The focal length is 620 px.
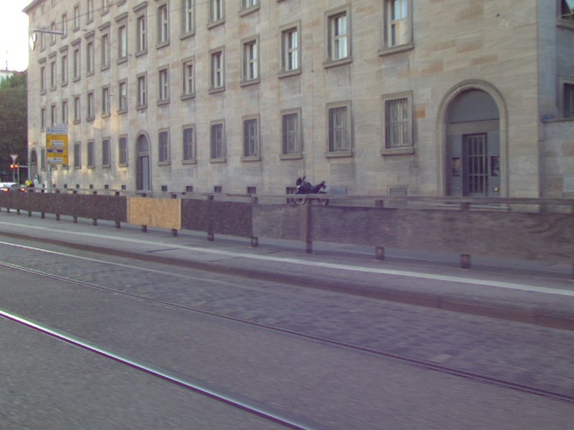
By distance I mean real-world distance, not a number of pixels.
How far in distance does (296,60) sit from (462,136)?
9.80 meters

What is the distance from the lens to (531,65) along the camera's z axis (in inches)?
843

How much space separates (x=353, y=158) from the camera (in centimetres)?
2771

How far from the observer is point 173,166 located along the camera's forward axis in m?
40.2

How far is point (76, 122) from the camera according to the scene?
179 feet

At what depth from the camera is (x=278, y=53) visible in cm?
3128

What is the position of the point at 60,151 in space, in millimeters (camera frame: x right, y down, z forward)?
(-19966, -5376, 52119)

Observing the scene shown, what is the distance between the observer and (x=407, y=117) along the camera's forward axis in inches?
1000

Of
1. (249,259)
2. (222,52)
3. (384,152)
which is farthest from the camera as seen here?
(222,52)

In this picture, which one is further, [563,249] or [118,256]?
[118,256]

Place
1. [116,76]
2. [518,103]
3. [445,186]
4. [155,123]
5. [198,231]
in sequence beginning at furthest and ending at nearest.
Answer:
1. [116,76]
2. [155,123]
3. [445,186]
4. [518,103]
5. [198,231]

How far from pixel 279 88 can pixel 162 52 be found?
1325cm

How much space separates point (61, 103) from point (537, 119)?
155 feet

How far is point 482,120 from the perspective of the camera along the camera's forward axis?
23096 millimetres

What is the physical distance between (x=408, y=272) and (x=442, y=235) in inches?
39.3

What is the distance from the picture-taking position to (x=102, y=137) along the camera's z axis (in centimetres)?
4946

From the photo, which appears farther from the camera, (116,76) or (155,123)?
(116,76)

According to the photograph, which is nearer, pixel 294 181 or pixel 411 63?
pixel 411 63

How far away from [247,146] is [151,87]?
479 inches

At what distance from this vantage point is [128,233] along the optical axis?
16070mm

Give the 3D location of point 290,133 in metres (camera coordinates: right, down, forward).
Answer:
(0.14, -3.97, 31.04)

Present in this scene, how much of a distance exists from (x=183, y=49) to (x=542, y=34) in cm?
2343

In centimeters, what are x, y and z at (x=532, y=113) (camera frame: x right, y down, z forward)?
(799, -330, 2143)
